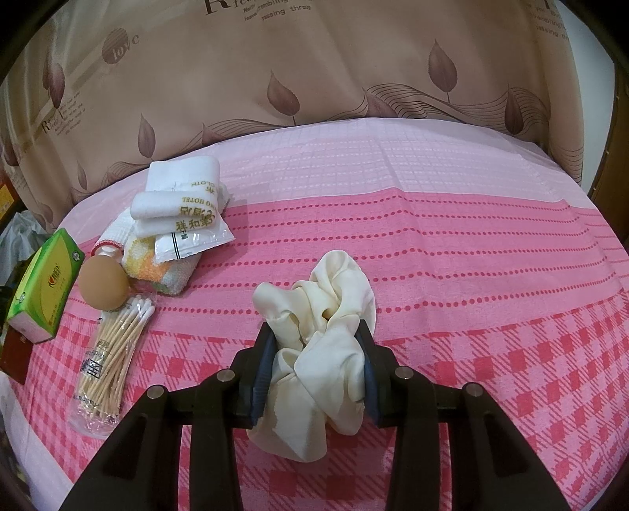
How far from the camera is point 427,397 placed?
0.06 m

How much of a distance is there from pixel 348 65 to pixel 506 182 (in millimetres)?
259

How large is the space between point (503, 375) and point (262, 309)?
0.13m

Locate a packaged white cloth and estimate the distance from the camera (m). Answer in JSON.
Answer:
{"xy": [197, 232], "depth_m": 0.151}

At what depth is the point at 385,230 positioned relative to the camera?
0.17 m

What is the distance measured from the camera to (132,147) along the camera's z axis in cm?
34.8

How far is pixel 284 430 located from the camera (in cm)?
7.8

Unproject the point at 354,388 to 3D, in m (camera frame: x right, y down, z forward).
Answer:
(0.015, 0.045, 0.082)

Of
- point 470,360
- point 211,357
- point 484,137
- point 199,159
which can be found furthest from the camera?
point 484,137

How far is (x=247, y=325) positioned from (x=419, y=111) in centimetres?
39.0

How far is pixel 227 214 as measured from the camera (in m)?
0.21

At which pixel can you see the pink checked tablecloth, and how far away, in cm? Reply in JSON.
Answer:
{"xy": [491, 275], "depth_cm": 12.9}

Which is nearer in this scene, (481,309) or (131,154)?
(481,309)

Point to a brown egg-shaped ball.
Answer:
[104,283]

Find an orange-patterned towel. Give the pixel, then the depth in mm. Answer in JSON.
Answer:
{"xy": [165, 275], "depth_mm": 143}

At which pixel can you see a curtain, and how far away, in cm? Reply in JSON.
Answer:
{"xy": [315, 71], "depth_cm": 25.7}

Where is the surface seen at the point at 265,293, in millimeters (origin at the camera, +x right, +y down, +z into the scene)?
(-21, 11, 103)

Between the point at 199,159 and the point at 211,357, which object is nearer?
the point at 211,357

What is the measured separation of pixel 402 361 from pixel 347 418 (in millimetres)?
41

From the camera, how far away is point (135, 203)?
125mm

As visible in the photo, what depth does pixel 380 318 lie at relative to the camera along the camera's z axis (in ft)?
0.41

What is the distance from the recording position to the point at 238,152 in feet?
1.01

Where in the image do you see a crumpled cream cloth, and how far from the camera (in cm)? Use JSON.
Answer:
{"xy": [326, 315], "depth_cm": 11.0}
